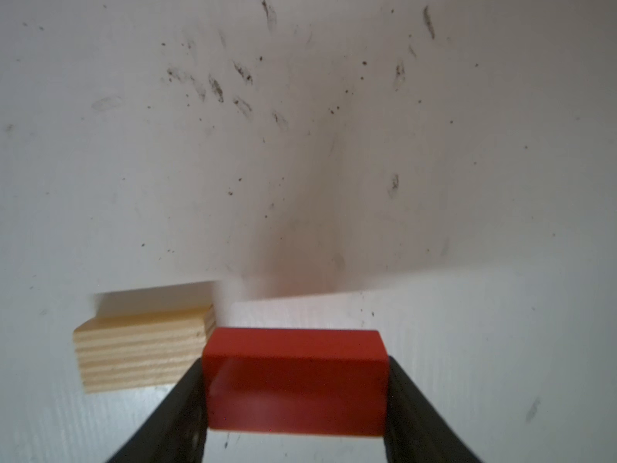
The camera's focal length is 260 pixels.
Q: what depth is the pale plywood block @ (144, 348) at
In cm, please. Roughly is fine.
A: roughly 12 cm
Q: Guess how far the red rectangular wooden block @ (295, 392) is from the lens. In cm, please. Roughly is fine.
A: roughly 8 cm
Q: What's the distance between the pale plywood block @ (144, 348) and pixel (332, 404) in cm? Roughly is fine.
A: roughly 9 cm
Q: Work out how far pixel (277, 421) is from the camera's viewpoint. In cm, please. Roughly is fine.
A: roughly 8 cm
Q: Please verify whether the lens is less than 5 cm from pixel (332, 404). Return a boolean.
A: false
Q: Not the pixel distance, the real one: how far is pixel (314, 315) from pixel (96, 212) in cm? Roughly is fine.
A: roughly 12 cm
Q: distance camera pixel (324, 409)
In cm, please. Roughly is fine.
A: roughly 8 cm
